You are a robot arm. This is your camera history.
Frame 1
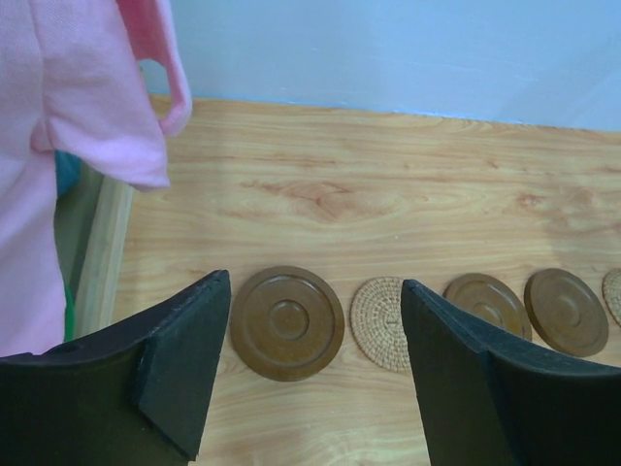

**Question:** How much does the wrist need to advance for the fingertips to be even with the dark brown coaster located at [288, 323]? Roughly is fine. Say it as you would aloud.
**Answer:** Nine centimetres.

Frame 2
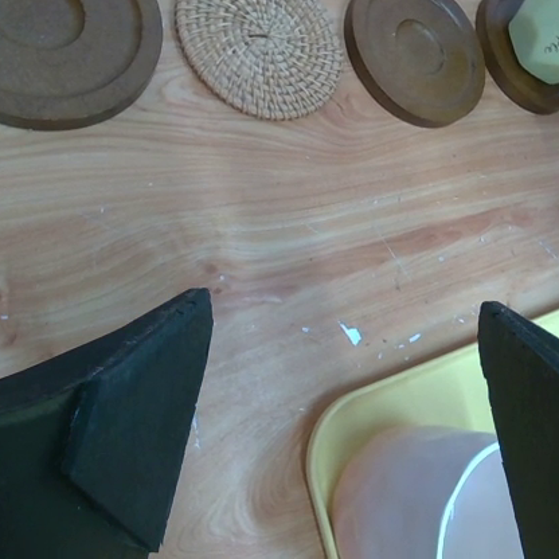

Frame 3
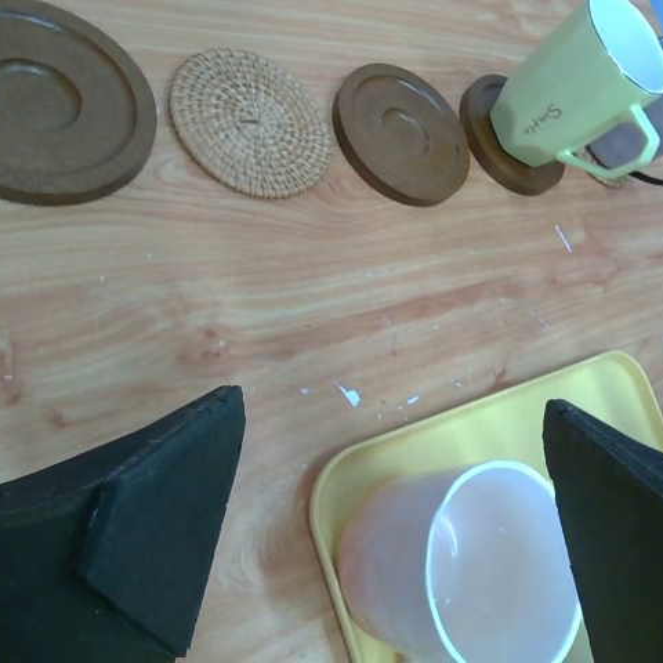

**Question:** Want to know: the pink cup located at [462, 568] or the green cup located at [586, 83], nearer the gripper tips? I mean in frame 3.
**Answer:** The pink cup.

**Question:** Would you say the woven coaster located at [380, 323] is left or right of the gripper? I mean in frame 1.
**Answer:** Right.

